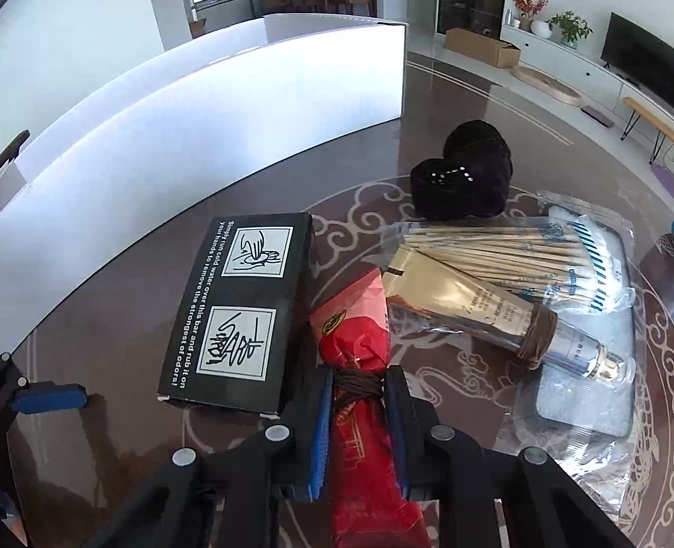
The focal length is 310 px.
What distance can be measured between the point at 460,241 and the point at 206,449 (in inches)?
6.45

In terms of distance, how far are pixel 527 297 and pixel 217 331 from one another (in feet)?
0.46

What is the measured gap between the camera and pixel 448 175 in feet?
0.49

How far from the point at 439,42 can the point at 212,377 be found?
11.438ft

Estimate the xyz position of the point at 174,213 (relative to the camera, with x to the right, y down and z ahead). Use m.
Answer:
(-0.125, -0.048, 0.209)

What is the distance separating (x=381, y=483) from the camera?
8.1 cm

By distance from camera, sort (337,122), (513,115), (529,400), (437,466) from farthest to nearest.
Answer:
1. (513,115)
2. (337,122)
3. (529,400)
4. (437,466)

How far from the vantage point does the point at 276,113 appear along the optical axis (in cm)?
20.3

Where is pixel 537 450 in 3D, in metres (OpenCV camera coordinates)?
(0.053, 0.046, 0.058)

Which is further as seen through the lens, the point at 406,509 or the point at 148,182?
the point at 148,182

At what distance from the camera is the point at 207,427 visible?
0.12m

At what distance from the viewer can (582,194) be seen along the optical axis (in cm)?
19.7

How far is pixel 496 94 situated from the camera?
12.39 inches

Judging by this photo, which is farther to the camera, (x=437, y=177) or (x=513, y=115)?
(x=513, y=115)

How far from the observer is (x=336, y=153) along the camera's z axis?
0.24m

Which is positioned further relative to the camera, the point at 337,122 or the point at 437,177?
the point at 337,122

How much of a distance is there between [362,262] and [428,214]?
46 millimetres

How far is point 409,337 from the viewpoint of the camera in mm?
142

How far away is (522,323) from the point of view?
11.7 centimetres

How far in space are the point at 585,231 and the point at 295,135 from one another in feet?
0.70

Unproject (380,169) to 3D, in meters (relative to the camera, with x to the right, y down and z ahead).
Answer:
(0.031, -0.078, 0.218)

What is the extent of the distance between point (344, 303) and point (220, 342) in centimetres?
5.3

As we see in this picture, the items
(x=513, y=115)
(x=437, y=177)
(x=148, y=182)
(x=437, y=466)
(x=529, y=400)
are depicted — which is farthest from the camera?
(x=513, y=115)
